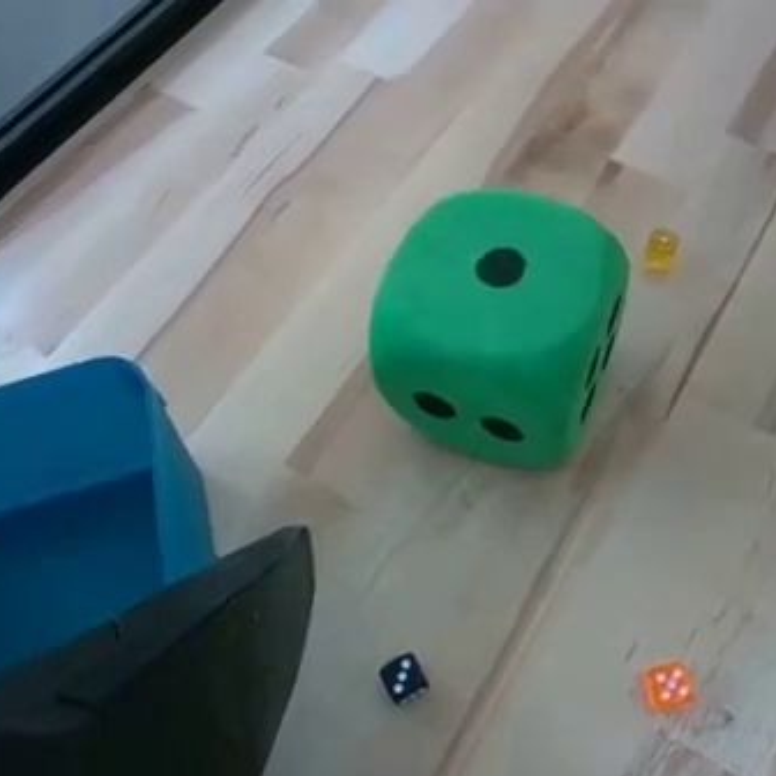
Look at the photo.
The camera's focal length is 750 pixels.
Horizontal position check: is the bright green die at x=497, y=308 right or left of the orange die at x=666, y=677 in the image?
left

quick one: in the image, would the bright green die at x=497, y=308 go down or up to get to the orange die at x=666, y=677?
down

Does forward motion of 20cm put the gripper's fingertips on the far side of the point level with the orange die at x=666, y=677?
Yes

